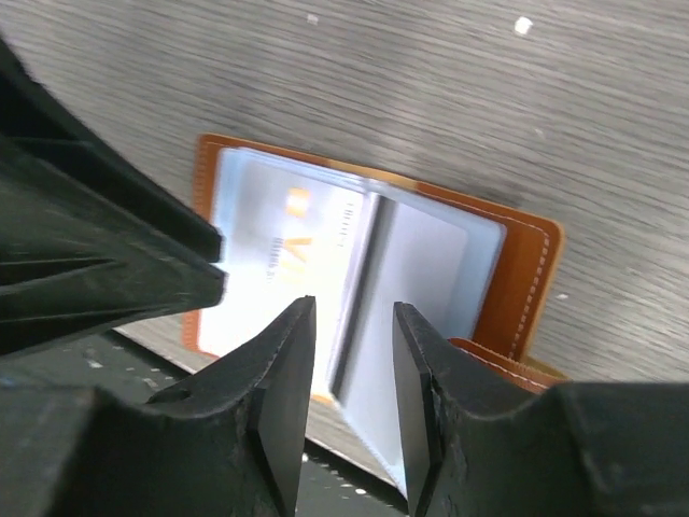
### Is the surface at x=182, y=212 more remote from the camera than the surface at x=65, y=81?
No

### Is the surface at x=376, y=254 more remote from the camera than the surface at x=674, y=450?
Yes

### Is the surface at x=117, y=23 more remote from the camera than the surface at x=472, y=162?
Yes

### Please report the distance between the lens and the surface at x=314, y=490. Roughly is fine. Say it as you would aloud.
Two hundred eighteen millimetres

